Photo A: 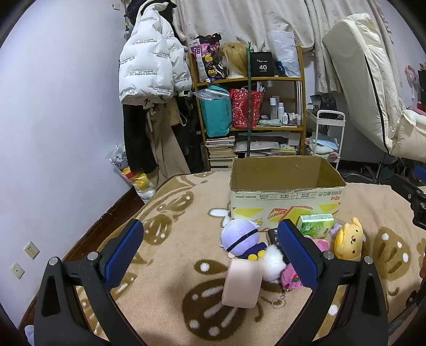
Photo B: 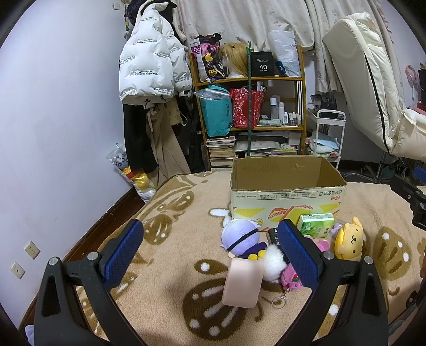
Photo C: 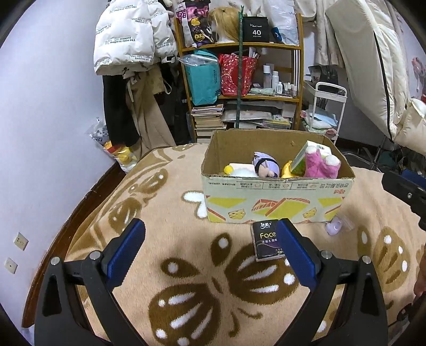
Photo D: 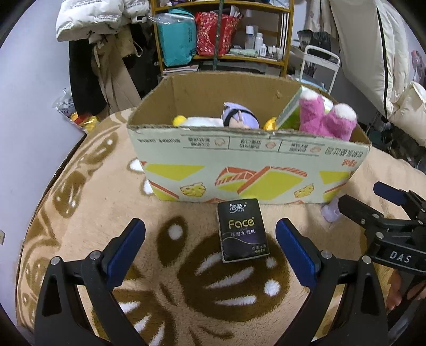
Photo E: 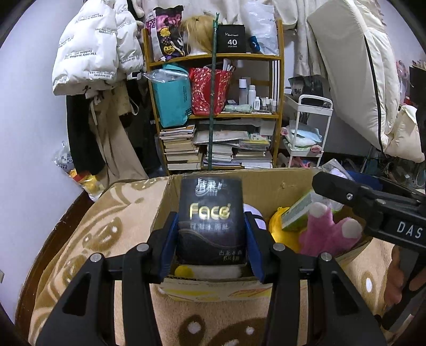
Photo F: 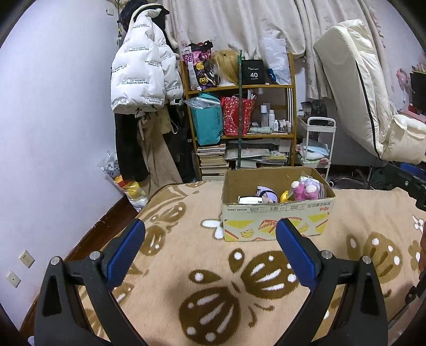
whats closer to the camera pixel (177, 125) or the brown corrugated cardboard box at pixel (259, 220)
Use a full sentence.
Weighing pixel (177, 125) against the brown corrugated cardboard box at pixel (259, 220) for camera distance, the nearer is the brown corrugated cardboard box at pixel (259, 220).
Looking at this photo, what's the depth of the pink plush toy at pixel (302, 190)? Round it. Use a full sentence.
Looking through the camera, the pink plush toy at pixel (302, 190) is about 12 in away.
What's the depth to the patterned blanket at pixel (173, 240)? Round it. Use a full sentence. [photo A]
Looking through the camera, the patterned blanket at pixel (173, 240) is about 14 in away.
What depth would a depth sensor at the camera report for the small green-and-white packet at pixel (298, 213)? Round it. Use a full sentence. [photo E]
The photo places the small green-and-white packet at pixel (298, 213) at a depth of 7 in.
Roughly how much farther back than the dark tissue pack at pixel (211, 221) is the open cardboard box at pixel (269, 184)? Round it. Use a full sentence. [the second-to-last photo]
The open cardboard box at pixel (269, 184) sits deeper in the scene than the dark tissue pack at pixel (211, 221), by 5 in.
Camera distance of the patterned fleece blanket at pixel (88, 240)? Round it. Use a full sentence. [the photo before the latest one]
From the lens, the patterned fleece blanket at pixel (88, 240) is about 10 in away.
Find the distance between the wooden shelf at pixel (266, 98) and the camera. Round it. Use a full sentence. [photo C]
Relative to the camera, the wooden shelf at pixel (266, 98) sits at a depth of 33 in.
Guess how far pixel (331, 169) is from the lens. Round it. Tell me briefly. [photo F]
The distance between the lens and pixel (331, 169) is 48 in.
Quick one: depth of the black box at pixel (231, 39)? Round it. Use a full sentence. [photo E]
The black box at pixel (231, 39) is at a depth of 23 in.
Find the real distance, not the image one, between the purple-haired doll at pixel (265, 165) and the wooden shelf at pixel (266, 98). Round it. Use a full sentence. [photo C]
The wooden shelf at pixel (266, 98) lies at a distance from the purple-haired doll at pixel (265, 165) of about 29 in.
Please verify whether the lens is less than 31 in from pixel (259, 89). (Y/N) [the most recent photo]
N
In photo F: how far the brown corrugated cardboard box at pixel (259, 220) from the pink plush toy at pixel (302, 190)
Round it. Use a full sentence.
distance from the brown corrugated cardboard box at pixel (259, 220) to the pink plush toy at pixel (302, 190) is roughly 4 in
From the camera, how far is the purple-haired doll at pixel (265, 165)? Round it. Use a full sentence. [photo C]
The purple-haired doll at pixel (265, 165) is at a depth of 11 in.
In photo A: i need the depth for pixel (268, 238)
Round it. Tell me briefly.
Measured from the camera, pixel (268, 238) is 12 in away.
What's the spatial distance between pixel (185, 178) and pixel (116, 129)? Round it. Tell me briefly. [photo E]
Going straight from pixel (185, 178) to pixel (116, 129) covers 34 in.
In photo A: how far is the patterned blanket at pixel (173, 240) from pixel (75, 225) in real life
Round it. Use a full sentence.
The patterned blanket at pixel (173, 240) lies at a distance from pixel (75, 225) of about 36 in.
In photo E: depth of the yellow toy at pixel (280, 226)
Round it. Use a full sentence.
The photo places the yellow toy at pixel (280, 226) at a depth of 8 in.
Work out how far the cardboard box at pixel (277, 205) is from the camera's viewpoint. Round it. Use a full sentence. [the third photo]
The photo places the cardboard box at pixel (277, 205) at a depth of 9 in.
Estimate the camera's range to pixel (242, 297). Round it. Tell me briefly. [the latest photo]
The photo places pixel (242, 297) at a depth of 9 in.
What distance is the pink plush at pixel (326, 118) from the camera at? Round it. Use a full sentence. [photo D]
From the lens, the pink plush at pixel (326, 118) is about 4 in away.
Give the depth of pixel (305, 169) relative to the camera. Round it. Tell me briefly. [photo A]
Pixel (305, 169) has a depth from the camera of 15 in.
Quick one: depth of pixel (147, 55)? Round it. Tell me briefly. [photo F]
The camera is separated from pixel (147, 55) by 25 in.
